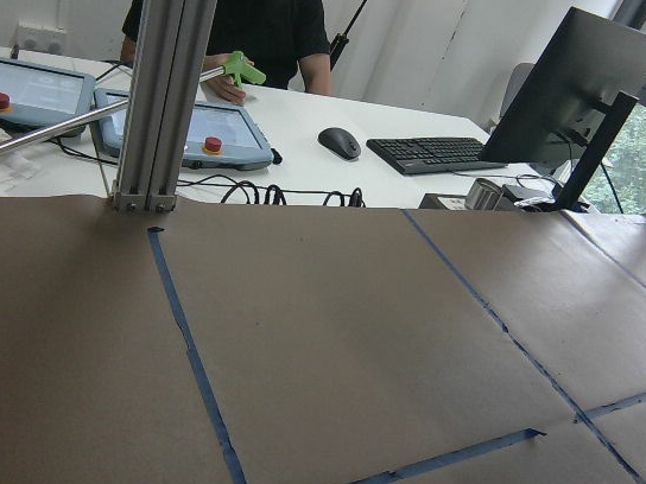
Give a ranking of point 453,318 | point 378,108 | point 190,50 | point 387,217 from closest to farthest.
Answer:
point 190,50, point 453,318, point 387,217, point 378,108

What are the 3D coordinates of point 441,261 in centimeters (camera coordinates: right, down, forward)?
(16.7, 2.8, 77.6)

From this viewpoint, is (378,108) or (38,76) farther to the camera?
(378,108)

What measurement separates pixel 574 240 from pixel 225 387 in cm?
75.3

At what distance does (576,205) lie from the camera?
1233mm

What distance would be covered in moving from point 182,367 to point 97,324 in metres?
0.09

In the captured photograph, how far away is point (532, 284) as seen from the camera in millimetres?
811

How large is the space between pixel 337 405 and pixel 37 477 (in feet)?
0.80

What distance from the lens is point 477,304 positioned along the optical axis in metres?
0.72

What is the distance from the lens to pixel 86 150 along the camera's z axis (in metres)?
0.90

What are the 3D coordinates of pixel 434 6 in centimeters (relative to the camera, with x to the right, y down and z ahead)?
(46.2, -98.2, 226.3)

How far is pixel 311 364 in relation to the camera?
539mm

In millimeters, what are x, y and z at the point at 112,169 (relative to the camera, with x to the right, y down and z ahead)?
(-334, -116, 884)

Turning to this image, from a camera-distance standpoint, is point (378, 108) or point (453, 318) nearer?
point (453, 318)

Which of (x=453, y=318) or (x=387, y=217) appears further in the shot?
(x=387, y=217)

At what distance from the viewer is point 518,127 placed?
1.06 metres

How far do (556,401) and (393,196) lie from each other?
0.60m

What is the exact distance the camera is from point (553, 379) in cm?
64.2

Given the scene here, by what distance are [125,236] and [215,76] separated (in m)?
0.73

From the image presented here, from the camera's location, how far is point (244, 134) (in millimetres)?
1068

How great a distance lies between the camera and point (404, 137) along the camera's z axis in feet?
4.73

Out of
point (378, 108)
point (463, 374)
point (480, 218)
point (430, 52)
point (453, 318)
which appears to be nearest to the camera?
point (463, 374)

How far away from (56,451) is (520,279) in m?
0.64
